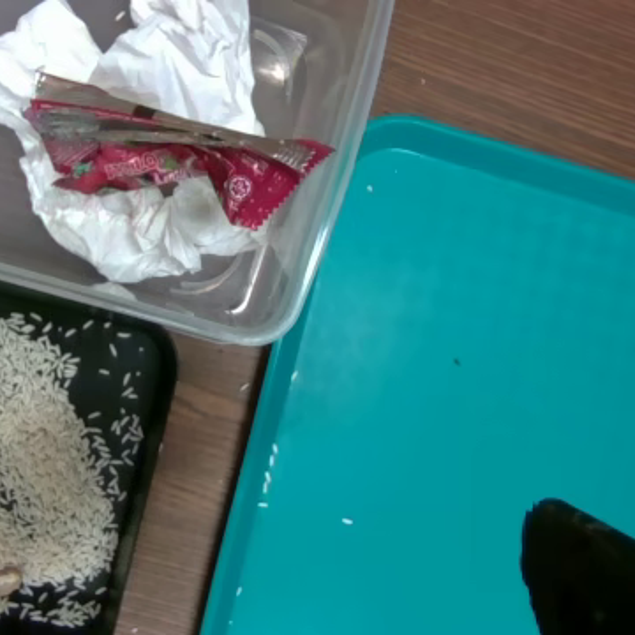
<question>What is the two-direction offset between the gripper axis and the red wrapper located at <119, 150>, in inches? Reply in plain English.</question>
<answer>To line the gripper up with the red wrapper located at <119, 150> in its own frame, it should move 2.3 in to the left and 1.1 in up.</answer>
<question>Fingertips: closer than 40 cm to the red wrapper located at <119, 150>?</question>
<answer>Yes.</answer>
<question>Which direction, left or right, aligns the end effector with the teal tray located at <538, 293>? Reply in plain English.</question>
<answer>Measured against the claw, the teal tray located at <538, 293> lies right.</answer>
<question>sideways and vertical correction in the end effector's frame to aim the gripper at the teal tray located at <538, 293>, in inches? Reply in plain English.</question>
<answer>The in-plane displacement from the gripper axis to the teal tray located at <538, 293> amounts to 6.6 in to the right and 2.4 in down.</answer>
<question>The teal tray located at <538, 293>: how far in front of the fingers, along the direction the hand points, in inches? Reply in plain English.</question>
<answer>To be level with the teal tray located at <538, 293>, the gripper must still advance 9.4 in.</answer>
